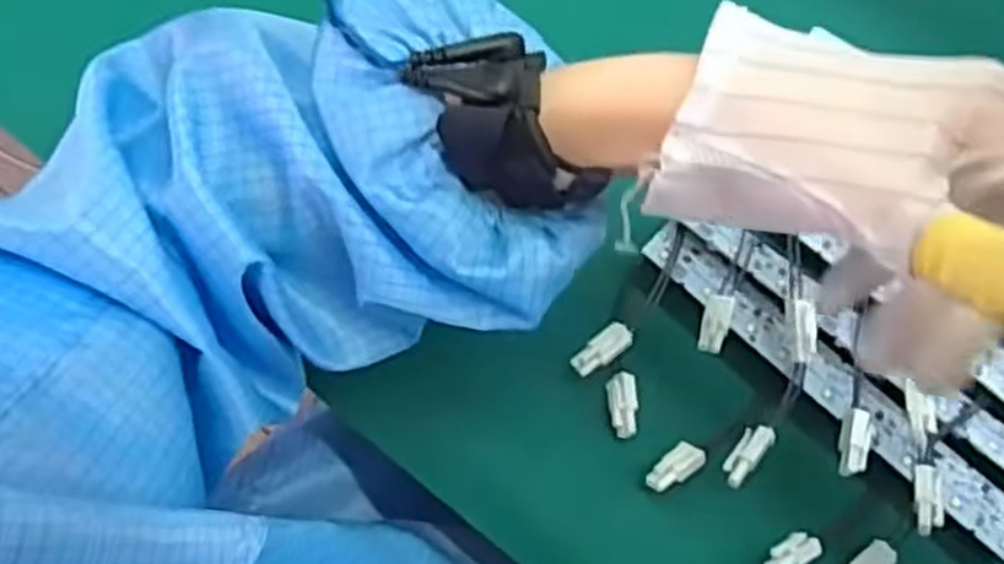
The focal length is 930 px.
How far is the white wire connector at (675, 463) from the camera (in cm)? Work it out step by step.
Edges: (650, 488), (698, 447)
Real size ≈ 2.6 cm
Size in the image = √((698 − 650)² + (488 − 447)²) = 63 px
Distance from the camera = focal length × real size / size in the image = 930 × 2.6 / 63 = 38.4 cm
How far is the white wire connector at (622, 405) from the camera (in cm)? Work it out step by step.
Edges: (619, 371), (627, 439)
Real size ≈ 2.8 cm
Size in the image = √((627 − 619)² + (439 − 371)²) = 68 px
Distance from the camera = focal length × real size / size in the image = 930 × 2.8 / 68 = 38.3 cm
